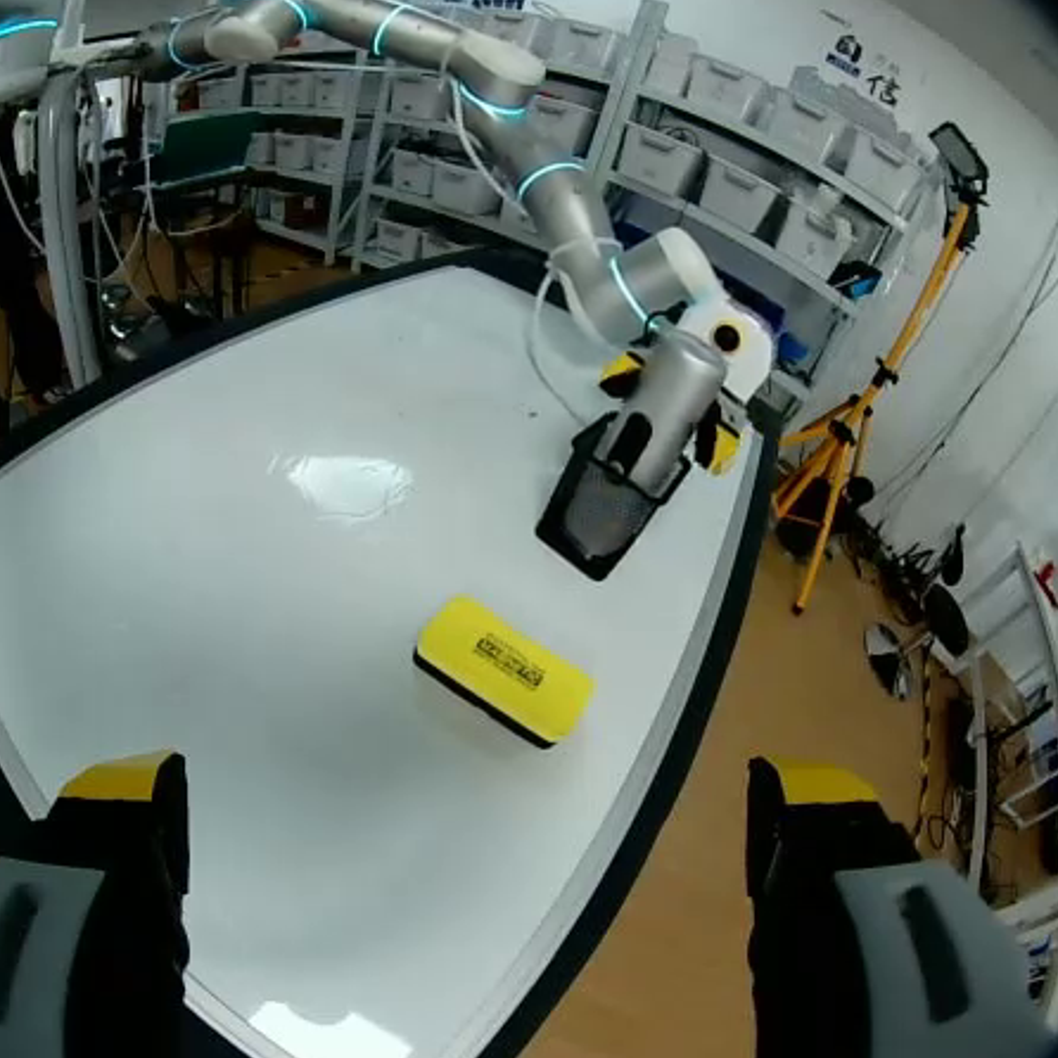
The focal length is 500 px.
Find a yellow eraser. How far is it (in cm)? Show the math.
Position in the image: (468, 648)
Opposite edges: (430, 623), (576, 720)
Apparent size = sqrt((576 - 430)^2 + (720 - 623)^2) = 175 px
Actual size ≈ 10.8 cm
Depth = focal length * actual size / apparent size = 500 * 10.8 / 175 = 30.9 cm
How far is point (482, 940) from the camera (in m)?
0.211
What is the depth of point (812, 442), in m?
1.903
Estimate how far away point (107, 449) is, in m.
0.366
